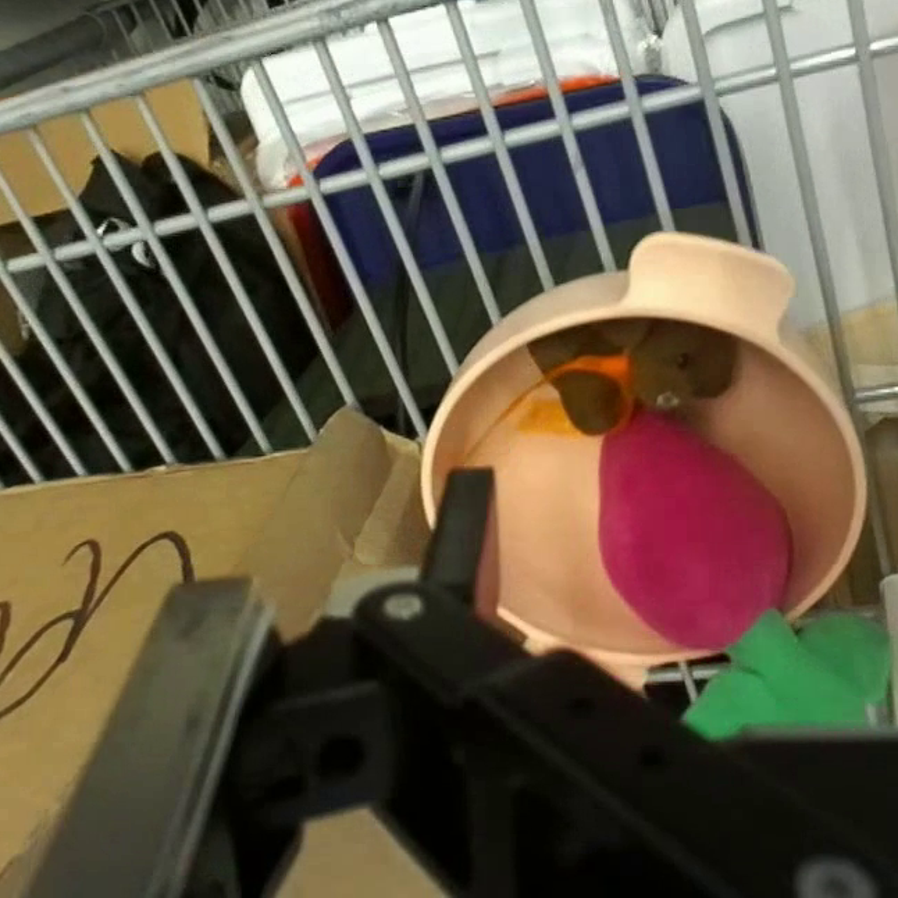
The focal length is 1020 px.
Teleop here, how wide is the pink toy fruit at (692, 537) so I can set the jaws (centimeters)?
6.8
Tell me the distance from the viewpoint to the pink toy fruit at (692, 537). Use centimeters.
28.8
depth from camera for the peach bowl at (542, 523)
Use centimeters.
31.2
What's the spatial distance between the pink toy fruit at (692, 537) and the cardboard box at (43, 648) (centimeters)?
18.7
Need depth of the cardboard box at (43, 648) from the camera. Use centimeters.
29.0
